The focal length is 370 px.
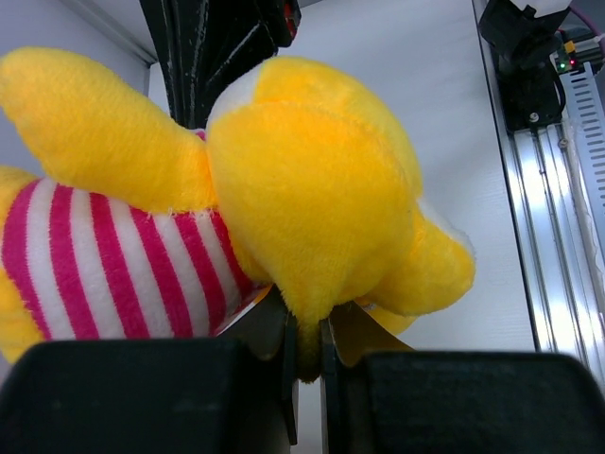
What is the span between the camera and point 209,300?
110 millimetres

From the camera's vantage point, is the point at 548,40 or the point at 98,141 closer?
the point at 98,141

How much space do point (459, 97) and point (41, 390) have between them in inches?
25.50

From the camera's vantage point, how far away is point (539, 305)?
18.92 inches

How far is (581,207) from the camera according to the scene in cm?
48.4

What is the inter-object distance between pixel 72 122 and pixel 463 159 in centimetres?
56.5

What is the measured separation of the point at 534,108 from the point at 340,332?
0.572m

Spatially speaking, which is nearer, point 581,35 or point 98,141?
point 98,141

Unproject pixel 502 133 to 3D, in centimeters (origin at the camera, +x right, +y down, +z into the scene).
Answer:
(29.0, -13.9, 54.4)

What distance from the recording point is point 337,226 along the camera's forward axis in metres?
0.089

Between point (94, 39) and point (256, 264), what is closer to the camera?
point (256, 264)

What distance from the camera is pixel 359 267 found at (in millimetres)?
98

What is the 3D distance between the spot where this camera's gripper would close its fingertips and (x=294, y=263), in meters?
0.057

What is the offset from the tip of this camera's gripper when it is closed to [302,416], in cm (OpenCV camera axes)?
(-0.9, 27.3, 42.0)

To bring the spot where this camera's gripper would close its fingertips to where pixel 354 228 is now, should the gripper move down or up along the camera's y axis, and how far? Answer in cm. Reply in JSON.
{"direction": "up", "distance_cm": 1.9}

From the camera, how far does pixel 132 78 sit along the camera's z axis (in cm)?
87.2

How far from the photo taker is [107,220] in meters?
0.100

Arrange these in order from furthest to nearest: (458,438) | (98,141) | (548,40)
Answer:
(548,40), (98,141), (458,438)

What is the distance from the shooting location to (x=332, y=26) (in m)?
0.705

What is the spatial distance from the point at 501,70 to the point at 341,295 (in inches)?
22.23

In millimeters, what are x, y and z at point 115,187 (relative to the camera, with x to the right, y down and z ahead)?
(-48, -10, 93)

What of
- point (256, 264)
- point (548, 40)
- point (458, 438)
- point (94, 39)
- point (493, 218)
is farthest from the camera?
point (94, 39)

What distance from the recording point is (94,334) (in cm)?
10.1

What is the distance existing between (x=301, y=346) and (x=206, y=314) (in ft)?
0.106

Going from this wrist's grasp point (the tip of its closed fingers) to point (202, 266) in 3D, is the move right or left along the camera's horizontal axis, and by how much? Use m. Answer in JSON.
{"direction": "left", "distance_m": 0.031}

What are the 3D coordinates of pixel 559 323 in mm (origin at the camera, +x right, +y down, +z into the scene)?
(323, 122, 468)

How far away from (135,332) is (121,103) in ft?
0.203
